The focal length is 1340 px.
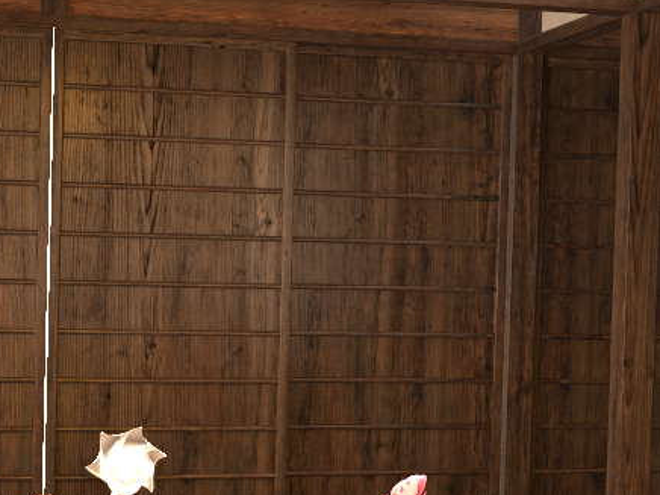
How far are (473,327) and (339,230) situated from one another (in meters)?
0.70

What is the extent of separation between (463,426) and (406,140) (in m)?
1.22

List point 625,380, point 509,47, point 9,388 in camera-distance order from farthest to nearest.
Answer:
point 509,47 → point 9,388 → point 625,380

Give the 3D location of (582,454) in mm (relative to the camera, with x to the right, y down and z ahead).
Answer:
(1083, 892, 5762)

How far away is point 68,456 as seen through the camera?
5283 millimetres

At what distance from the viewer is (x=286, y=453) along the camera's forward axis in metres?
5.50

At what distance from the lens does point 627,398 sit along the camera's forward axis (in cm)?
448

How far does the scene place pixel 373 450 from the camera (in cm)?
557

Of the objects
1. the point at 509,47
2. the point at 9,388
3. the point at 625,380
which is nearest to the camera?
the point at 625,380

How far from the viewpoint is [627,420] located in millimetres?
4480

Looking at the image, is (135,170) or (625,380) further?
(135,170)

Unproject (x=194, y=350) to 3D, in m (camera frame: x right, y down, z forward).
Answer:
(-0.54, 0.41, 5.37)

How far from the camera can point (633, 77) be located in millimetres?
4455

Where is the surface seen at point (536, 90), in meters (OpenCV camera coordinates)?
(0.86, -0.66, 5.60)

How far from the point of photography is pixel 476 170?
5.64m

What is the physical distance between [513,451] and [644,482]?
1162 mm

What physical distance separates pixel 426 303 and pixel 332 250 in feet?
1.50

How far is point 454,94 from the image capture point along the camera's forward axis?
18.4 feet

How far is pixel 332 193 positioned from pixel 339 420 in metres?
0.94

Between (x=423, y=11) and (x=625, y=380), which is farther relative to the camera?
(x=423, y=11)

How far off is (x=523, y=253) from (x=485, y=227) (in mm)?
192

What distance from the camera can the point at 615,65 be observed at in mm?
5727

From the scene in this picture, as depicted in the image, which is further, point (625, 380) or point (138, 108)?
point (138, 108)
